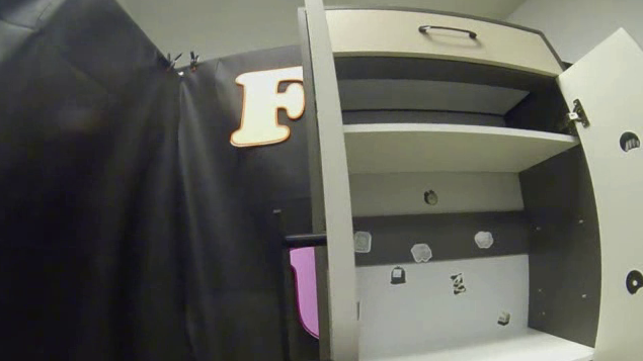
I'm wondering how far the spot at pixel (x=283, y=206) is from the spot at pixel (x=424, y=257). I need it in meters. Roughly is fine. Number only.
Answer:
0.40
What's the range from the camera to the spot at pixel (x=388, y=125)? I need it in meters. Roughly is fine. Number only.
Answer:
0.47
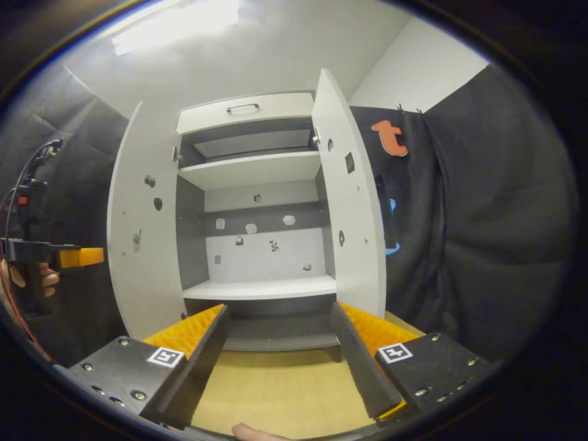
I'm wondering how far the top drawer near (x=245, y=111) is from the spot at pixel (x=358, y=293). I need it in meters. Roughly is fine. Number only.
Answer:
0.67
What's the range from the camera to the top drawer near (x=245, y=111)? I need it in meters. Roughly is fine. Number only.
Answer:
0.54
